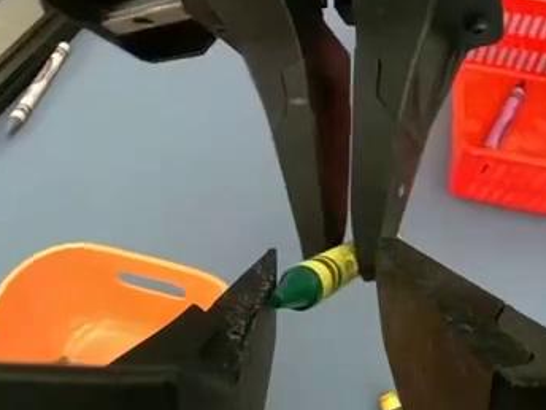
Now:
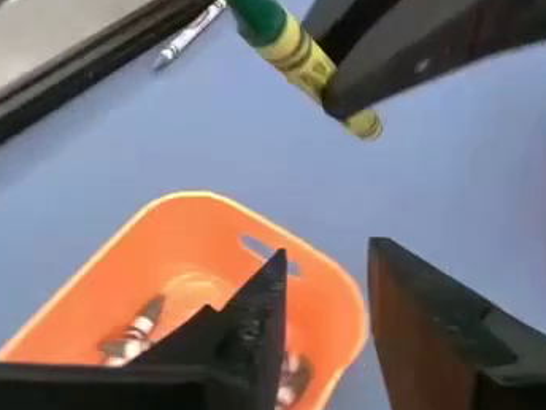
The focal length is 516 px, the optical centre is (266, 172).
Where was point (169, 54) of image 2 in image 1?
[20, 115]
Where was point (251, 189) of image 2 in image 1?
[134, 222]
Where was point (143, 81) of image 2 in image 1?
out of view
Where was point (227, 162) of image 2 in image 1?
[104, 203]
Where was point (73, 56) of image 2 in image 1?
out of view
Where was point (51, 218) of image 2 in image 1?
out of view
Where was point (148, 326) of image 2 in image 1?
hidden
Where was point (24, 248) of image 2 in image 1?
out of view
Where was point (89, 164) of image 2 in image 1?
out of view
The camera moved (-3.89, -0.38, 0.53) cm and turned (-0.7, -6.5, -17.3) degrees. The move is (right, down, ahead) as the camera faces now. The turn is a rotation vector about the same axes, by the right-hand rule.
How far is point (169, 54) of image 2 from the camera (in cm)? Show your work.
Same point in image 1: (20, 115)
Lens distortion: small
With the camera's turn undone = (20, 115) rotated by (0.7, 6.5, 17.3) degrees = (114, 52)
Shift in x = 114 - 169 = -55 px
Pixels from centre = 114 - 266 = -152 px
Depth = (focal length · move right - pixels from centre · move ahead) / shift = (516 · (-3.89) - (-152) · 0.53) / (-55) = (-2007.24 - (-80.56)) / (-55) = -1926.68 / (-55) = 35.0 cm
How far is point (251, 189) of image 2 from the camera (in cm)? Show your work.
Same point in image 1: (134, 222)
Lens distortion: small
With the camera's turn undone = (134, 222) rotated by (0.7, 6.5, 17.3) degrees = (186, 183)
Shift in x = 186 - 251 = -65 px
Pixels from centre = 186 - 266 = -80 px
Depth = (focal length · move right - pixels from centre · move ahead) / shift = (516 · (-3.89) - (-80) · 0.53) / (-65) = (-2007.24 - (-42.4)) / (-65) = -1964.84 / (-65) = 30.2 cm
